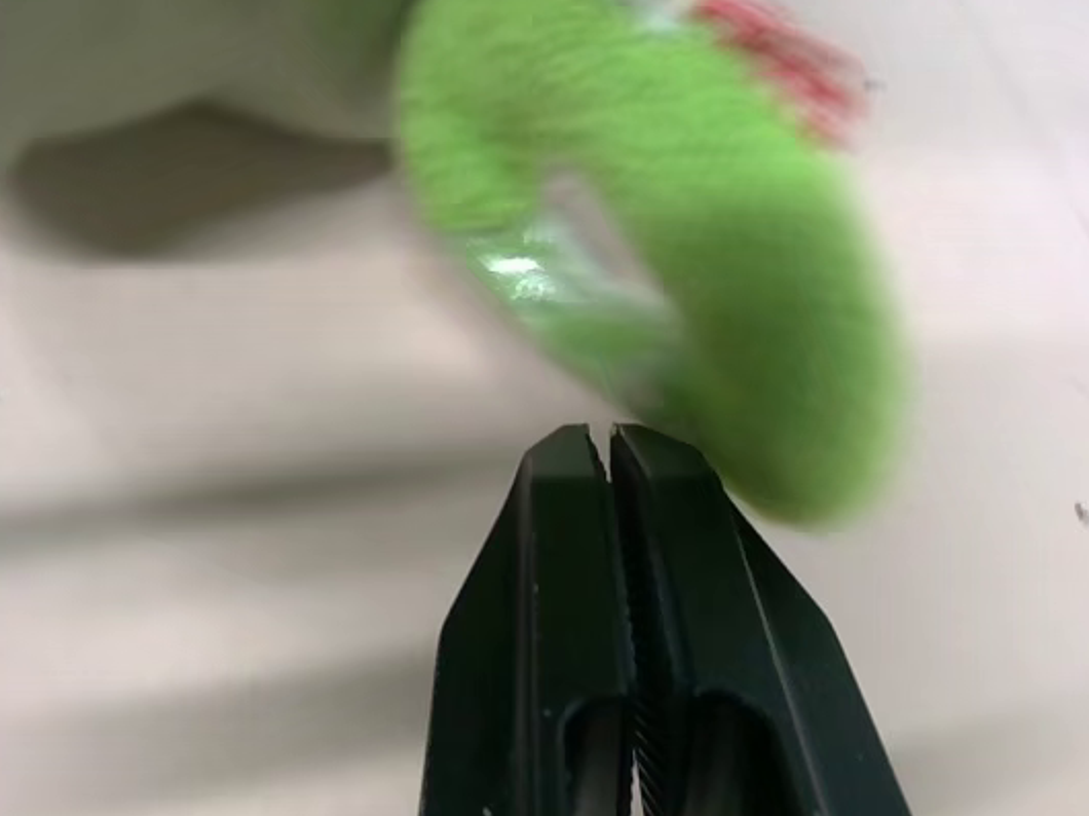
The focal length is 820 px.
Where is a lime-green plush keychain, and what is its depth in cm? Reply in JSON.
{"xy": [759, 352], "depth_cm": 7.9}
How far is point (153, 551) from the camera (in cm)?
12.3
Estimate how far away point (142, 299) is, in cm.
13.3
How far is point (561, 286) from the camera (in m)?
0.102
